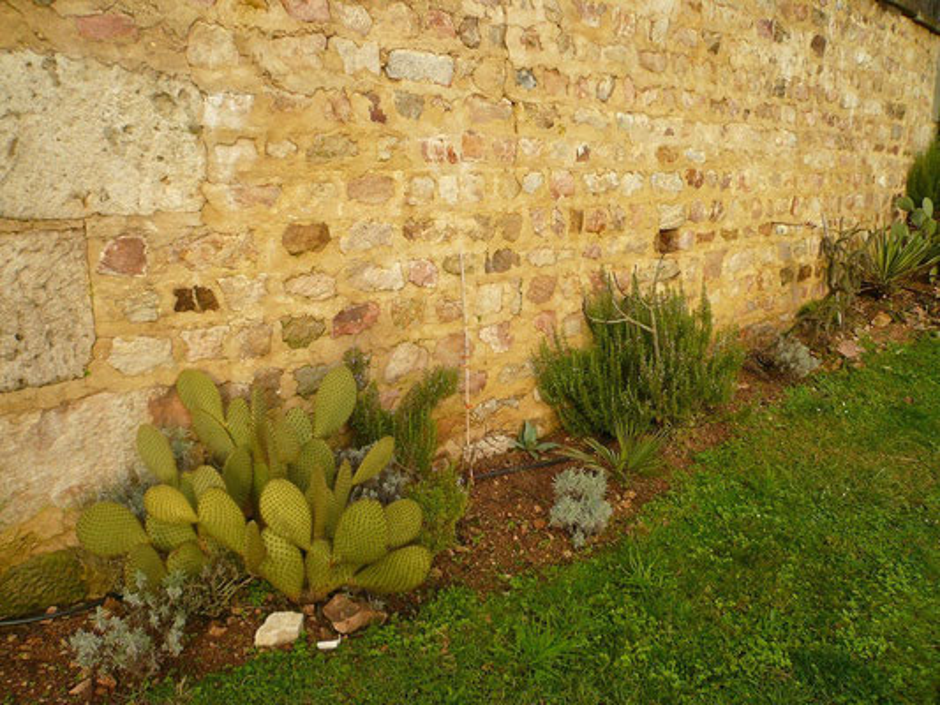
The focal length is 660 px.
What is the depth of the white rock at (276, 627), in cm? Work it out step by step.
Endpoints: (256, 629), (302, 629)
True size: about 15.3 cm
Size in pixels = 302 - 256 = 46 px
Distance = focal length * true size / size in pixels = 660 * 15.3 / 46 = 219.5 cm
